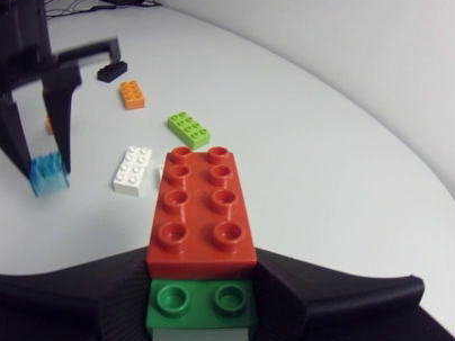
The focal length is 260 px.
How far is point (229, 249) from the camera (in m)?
0.071
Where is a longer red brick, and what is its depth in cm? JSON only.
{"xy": [201, 212], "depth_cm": 8.5}
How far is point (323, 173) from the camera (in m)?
0.379
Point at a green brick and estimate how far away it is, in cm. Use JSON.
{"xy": [201, 313], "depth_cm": 6.5}
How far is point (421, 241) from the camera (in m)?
0.324
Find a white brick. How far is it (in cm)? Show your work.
Position in the image: (132, 170)
Endpoints: (118, 165), (144, 174)
Size in pixels = sqrt((144 - 118)^2 + (174 - 165)^2) = 28 px
Physical size: about 3.3 cm
Distance from the camera = focal length * physical size / size in pixels = 260 * 3.3 / 28 = 30.6 cm
